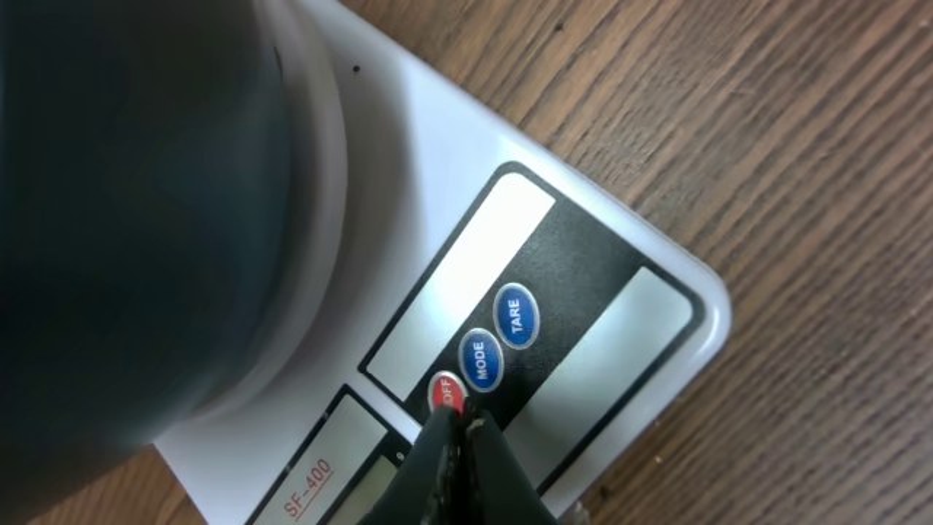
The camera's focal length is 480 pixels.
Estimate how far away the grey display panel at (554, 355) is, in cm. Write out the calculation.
True size ≈ 5.6 cm
Opposite edges: (431, 263), (623, 406)
Size in pixels = √((623 - 431)² + (406 - 263)²) = 239 px
Distance = focal length × true size / size in pixels = 480 × 5.6 / 239 = 11.2 cm
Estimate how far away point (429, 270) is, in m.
0.119
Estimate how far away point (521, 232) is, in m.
0.111
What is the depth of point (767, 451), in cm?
10.8
